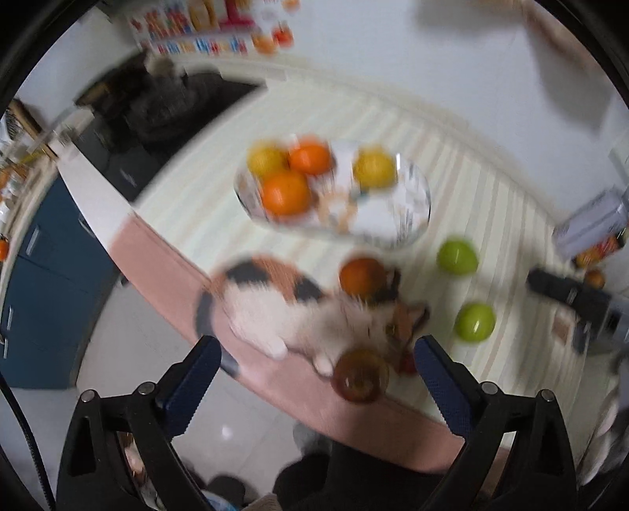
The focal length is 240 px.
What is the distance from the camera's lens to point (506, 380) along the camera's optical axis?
260 mm

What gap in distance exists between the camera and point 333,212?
0.33 m

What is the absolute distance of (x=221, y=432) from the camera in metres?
0.88

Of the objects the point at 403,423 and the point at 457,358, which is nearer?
the point at 403,423

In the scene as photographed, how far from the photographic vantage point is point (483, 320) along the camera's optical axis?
0.804 ft

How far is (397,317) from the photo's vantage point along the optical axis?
293 mm

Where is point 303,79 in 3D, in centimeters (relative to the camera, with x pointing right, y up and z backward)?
(-3.1, 45.2, -45.1)

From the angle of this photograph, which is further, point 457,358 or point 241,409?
point 241,409

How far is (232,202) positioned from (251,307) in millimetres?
162

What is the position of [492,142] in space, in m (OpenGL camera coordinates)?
(0.355, 0.252, -0.340)

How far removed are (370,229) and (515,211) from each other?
33.9cm

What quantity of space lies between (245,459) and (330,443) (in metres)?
0.42

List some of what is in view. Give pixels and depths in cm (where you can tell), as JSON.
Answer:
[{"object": "brown fruit", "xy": [359, 377], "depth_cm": 21.8}, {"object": "oval patterned plate", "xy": [409, 232], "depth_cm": 30.5}, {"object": "dark orange fruit", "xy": [361, 277], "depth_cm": 25.6}, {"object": "black gas hob", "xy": [157, 110], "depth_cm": 39.9}, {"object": "spray can", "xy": [589, 224]}]

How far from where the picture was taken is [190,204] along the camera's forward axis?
340 mm

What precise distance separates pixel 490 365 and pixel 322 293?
28.0cm

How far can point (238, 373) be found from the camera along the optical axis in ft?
0.88

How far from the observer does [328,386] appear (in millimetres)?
265

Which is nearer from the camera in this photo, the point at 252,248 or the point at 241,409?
the point at 252,248
